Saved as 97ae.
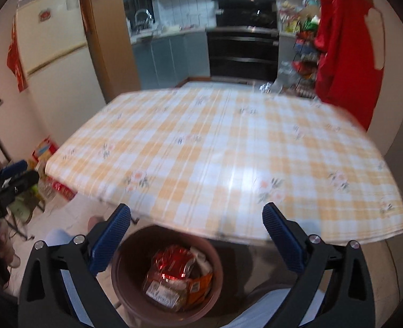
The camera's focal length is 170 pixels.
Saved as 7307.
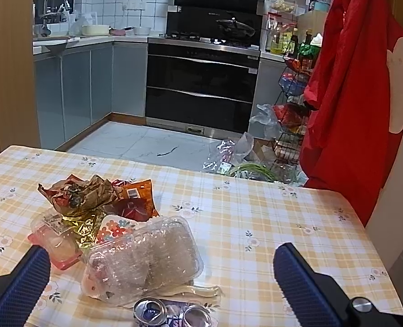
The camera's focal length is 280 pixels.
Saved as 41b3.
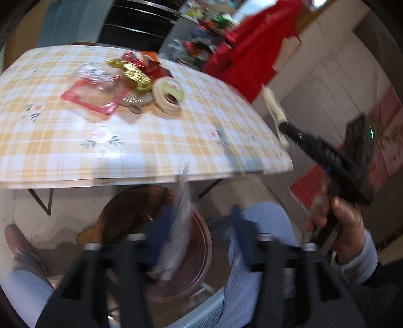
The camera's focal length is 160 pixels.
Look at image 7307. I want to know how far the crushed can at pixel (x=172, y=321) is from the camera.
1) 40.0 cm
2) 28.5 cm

1

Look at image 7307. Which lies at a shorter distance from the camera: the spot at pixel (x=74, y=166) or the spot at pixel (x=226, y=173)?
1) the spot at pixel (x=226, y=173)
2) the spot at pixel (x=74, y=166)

2

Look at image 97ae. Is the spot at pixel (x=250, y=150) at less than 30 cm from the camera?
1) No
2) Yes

1

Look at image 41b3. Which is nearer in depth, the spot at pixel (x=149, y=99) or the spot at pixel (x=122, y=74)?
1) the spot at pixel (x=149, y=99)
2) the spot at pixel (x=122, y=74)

2

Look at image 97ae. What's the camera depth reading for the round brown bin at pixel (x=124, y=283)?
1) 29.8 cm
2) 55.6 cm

1

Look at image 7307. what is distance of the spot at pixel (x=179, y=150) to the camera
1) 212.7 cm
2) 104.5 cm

1

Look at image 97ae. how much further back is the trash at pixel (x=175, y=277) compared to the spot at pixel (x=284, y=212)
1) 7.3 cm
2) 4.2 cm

1

